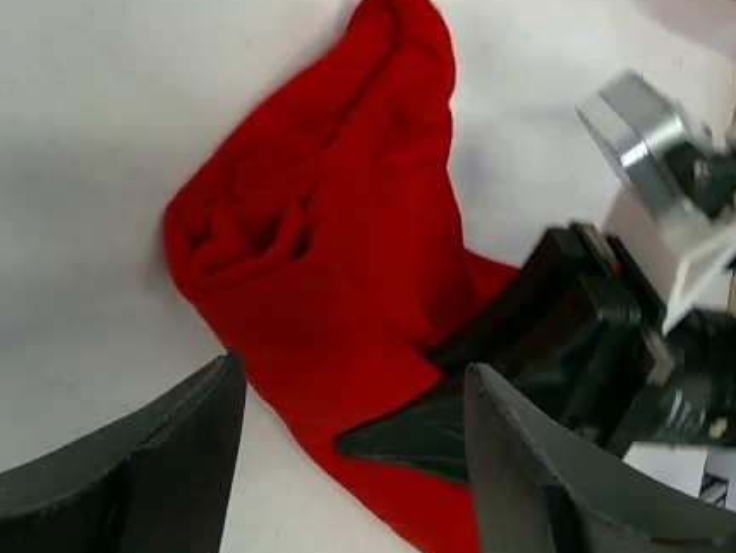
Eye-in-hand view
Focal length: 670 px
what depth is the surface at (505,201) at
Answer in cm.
36.7

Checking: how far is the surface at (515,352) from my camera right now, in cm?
24.5

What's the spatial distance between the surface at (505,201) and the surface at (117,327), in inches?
8.7

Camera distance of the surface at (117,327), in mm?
224

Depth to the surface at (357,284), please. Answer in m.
0.246

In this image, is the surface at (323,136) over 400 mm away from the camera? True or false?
False

